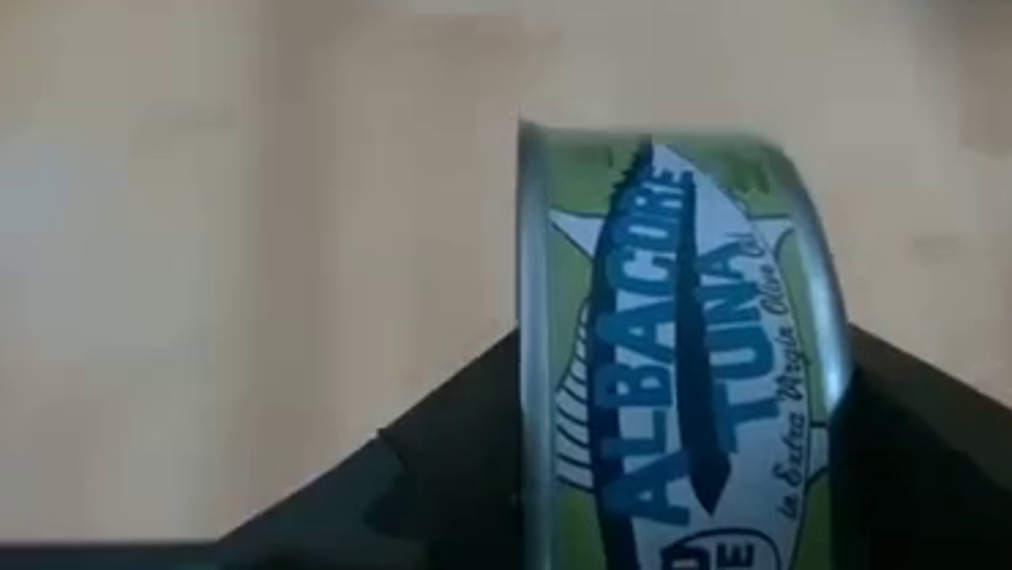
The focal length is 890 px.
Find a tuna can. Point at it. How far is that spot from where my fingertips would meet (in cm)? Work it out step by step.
Where the fingertips would meet: at (696, 363), depth ≈ 11.0 cm
Tuna can: at (675, 388), depth ≈ 8.3 cm
Ahead = object depth − fingertip depth = 8.3 − 11.0 = -2.7 cm
Right of the fingertips ≈ -0.4 cm
Down from the fingertips ≈ -0.2 cm
Straight-line distance = √(ahead² + right² + down²) = √((-2.7)² + (-0.4)² + (-0.2)²) = 2.7 cm
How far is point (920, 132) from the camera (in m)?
0.26
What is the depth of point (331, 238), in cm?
25.5
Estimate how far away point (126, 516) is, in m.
0.23
